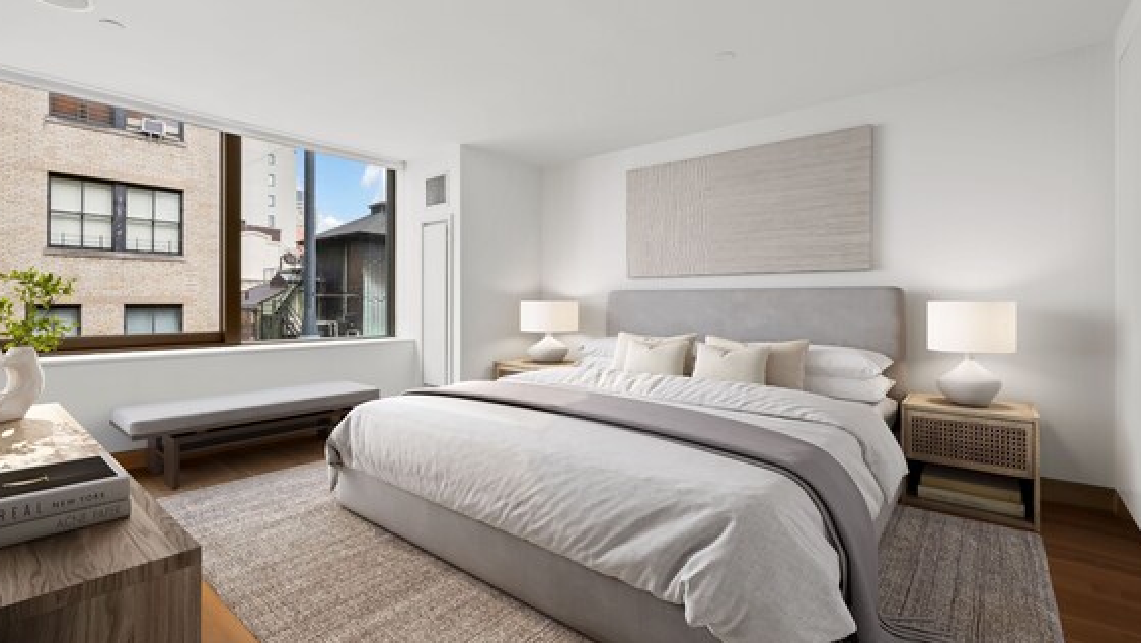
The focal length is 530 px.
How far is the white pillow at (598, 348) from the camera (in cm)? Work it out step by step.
Opposite edges: (573, 347), (615, 348)
Physical size ≈ 32.6 cm
Apparent size = √((615 − 573)² + (348 − 347)²) = 42 px
Distance from the camera = focal length × physical size ÷ apparent size = 530 × 32.6 ÷ 42 = 411.4 cm
